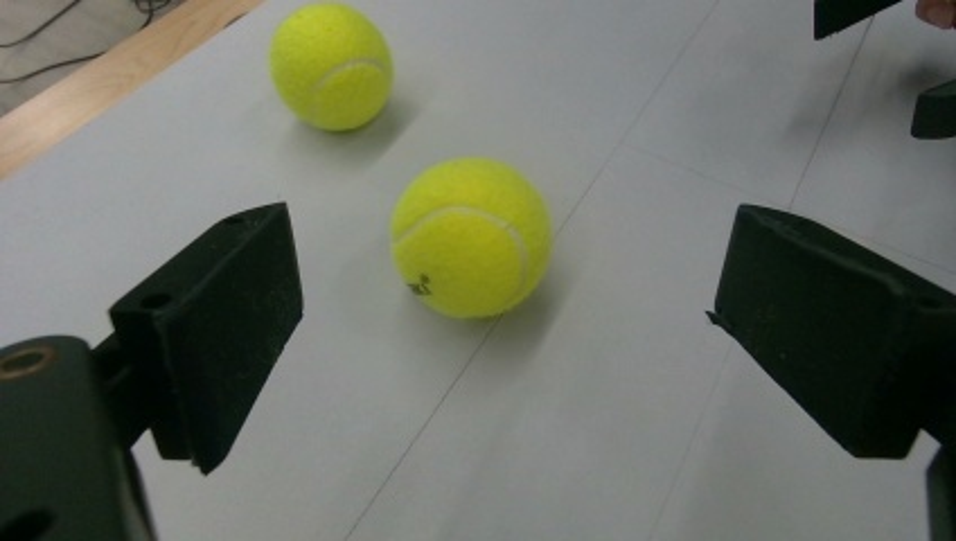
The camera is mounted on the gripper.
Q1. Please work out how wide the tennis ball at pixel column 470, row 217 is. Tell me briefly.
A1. I'd estimate 2.4 inches.

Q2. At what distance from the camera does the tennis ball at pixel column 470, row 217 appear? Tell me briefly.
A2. Its depth is about 6.9 inches.

